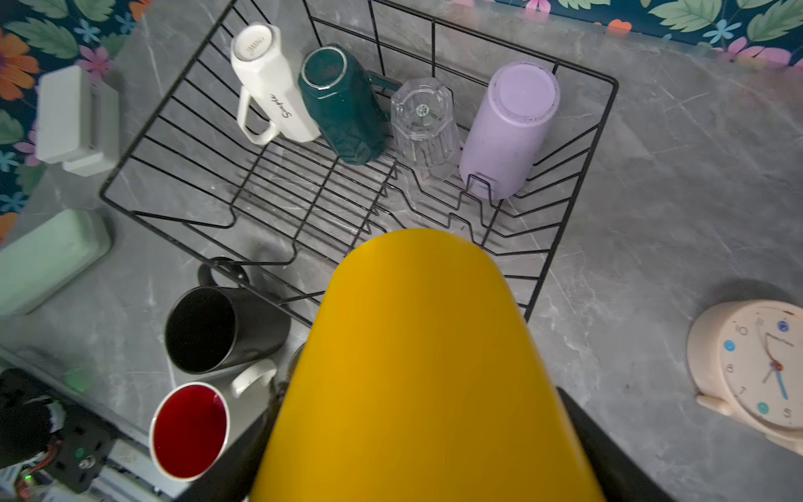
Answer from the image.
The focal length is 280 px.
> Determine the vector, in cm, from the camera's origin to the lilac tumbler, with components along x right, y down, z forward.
(8.5, -11.4, 23.3)
